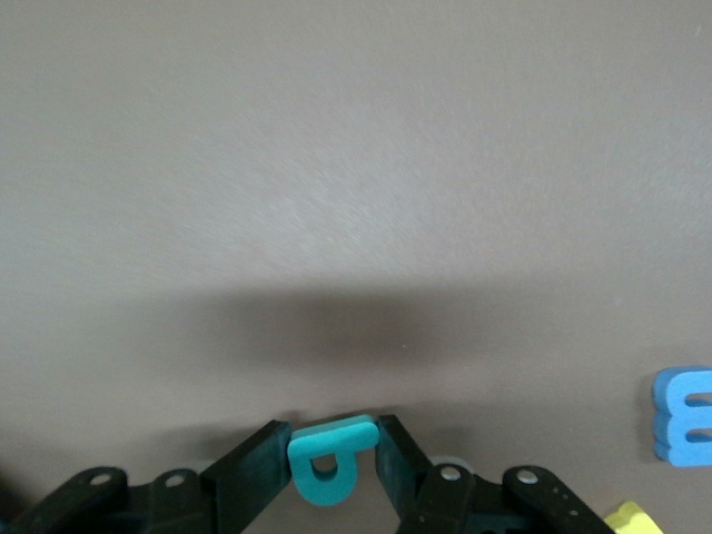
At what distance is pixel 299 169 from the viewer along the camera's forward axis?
16.3 cm

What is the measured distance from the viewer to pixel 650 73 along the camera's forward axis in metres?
0.166

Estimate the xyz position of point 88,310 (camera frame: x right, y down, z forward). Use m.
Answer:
(-0.102, 0.015, 0.161)

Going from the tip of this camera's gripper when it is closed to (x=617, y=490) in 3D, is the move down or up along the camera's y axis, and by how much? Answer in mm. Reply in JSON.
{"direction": "down", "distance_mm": 25}

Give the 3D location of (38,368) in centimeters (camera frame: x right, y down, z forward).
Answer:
(-12.1, 3.7, 16.1)

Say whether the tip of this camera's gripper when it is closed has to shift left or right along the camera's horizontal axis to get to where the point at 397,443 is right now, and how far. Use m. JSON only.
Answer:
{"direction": "right", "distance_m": 0.022}

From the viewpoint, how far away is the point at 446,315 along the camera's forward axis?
166 mm

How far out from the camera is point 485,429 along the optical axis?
16.8 cm

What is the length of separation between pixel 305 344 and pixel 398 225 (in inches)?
2.27

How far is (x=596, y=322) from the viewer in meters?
0.169

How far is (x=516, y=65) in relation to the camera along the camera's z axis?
0.539 feet

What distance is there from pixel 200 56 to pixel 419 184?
0.095 m

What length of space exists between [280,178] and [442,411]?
0.109m

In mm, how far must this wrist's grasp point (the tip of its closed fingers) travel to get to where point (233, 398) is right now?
40

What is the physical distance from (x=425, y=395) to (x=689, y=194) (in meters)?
0.131

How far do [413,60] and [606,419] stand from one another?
0.524 feet

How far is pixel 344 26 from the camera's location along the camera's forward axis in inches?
6.35

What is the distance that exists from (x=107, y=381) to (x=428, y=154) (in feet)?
0.491

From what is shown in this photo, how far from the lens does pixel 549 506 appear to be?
97 millimetres

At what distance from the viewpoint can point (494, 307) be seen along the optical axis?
167mm

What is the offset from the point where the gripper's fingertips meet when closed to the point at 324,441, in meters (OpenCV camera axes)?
(-0.002, -0.005, -0.019)

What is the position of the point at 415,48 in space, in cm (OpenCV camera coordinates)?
(2.1, -8.5, 16.3)
